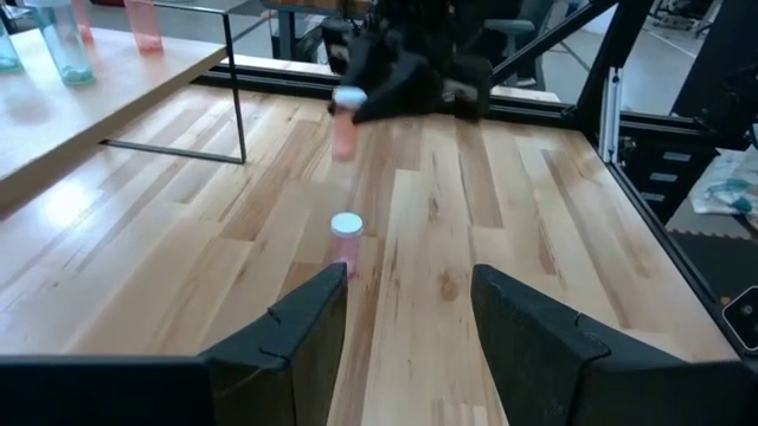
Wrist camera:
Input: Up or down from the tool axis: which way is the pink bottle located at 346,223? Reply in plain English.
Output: For pointing at the pink bottle located at 346,223, the required vertical shift in the tool frame is down.
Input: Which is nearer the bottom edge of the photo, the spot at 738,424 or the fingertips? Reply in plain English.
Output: The spot at 738,424 is nearer the bottom of the photo than the fingertips.
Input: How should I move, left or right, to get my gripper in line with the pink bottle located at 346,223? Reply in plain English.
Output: With the gripper as reference, the pink bottle located at 346,223 sits to the left.
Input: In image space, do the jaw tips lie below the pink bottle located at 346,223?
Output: Yes.
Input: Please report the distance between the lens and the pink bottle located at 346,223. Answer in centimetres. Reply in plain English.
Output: The estimated depth of the pink bottle located at 346,223 from the camera is 32.7 centimetres.
